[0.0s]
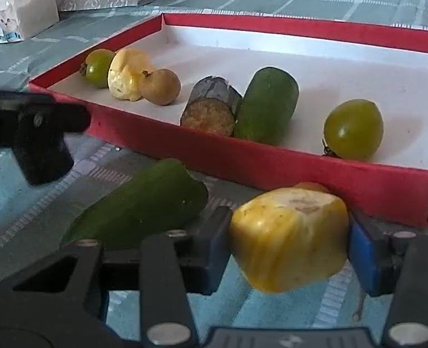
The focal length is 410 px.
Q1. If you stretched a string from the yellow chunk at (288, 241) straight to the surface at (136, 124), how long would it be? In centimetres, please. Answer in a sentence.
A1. The straight-line distance between the yellow chunk at (288, 241) and the surface at (136, 124) is 16.4 cm.

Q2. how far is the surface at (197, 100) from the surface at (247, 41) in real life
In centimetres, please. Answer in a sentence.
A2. The segment joining the surface at (247, 41) and the surface at (197, 100) has a length of 16.5 cm.

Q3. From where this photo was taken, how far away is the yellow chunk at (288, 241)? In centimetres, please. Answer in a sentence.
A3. The depth at the yellow chunk at (288, 241) is 10.8 cm.

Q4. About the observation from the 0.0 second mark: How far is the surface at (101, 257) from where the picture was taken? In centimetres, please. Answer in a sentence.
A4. Along the camera's viewing axis, the surface at (101, 257) is 8.6 cm out.

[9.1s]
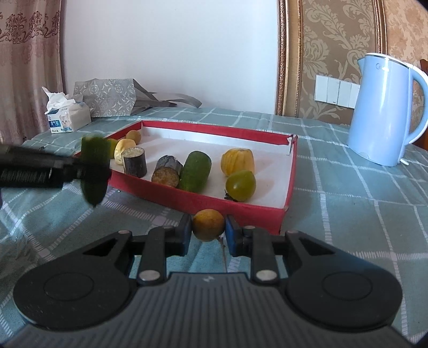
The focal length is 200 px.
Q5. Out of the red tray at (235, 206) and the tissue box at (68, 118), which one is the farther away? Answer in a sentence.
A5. Of the red tray at (235, 206) and the tissue box at (68, 118), the more remote from the camera is the tissue box.

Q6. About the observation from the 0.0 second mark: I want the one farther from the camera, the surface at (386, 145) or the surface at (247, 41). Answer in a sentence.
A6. Of the surface at (386, 145) and the surface at (247, 41), the one sitting further away is the surface at (247, 41).

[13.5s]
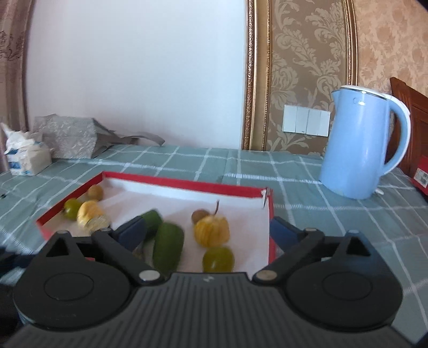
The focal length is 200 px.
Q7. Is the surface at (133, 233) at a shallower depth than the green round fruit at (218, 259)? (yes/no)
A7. yes

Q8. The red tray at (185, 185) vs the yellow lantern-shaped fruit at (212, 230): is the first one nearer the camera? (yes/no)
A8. no

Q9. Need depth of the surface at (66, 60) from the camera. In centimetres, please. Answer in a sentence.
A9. In this image, the depth of the surface at (66, 60) is roughly 68.3 cm.

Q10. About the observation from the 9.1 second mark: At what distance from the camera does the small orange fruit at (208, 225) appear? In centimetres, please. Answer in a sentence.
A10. The depth at the small orange fruit at (208, 225) is 12.1 cm.

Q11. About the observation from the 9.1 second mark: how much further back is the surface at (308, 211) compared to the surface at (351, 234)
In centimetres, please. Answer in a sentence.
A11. From the camera, the surface at (308, 211) is more distant than the surface at (351, 234) by 4.0 cm.

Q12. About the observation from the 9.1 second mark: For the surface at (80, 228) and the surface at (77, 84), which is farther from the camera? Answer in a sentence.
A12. Seen from the camera, of the surface at (80, 228) and the surface at (77, 84) the further one is the surface at (77, 84).

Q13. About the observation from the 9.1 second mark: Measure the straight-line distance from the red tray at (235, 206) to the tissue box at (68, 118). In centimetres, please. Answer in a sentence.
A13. The real-world distance between the red tray at (235, 206) and the tissue box at (68, 118) is approximately 56.1 cm.

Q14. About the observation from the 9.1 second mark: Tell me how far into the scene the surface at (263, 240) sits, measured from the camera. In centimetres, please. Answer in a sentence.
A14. The surface at (263, 240) is at a depth of 8.2 cm.

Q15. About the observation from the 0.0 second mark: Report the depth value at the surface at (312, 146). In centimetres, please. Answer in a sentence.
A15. The depth of the surface at (312, 146) is 24.7 cm.

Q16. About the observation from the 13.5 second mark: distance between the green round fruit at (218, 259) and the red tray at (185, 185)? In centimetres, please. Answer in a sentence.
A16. The distance from the green round fruit at (218, 259) to the red tray at (185, 185) is 16.8 cm.

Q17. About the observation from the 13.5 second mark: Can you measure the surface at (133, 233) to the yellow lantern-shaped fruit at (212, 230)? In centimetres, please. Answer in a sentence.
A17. The yellow lantern-shaped fruit at (212, 230) lies at a distance from the surface at (133, 233) of about 13.7 cm.

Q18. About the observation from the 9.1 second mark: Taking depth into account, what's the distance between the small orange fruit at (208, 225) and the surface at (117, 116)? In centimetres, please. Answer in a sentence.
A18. A straight line from the small orange fruit at (208, 225) to the surface at (117, 116) would be 58.1 cm long.

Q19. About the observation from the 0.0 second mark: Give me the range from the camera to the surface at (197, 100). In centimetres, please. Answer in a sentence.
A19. The range from the camera to the surface at (197, 100) is 25.2 cm.

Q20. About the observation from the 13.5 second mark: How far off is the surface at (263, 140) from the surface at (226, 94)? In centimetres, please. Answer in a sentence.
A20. Going straight from the surface at (226, 94) to the surface at (263, 140) covers 21.7 cm.

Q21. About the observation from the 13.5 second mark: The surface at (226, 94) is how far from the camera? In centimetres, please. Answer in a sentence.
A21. The surface at (226, 94) is at a depth of 68.7 cm.

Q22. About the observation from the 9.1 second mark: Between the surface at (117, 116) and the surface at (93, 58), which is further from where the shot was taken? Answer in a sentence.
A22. Of the surface at (93, 58) and the surface at (117, 116), the camera is farther from the surface at (93, 58).

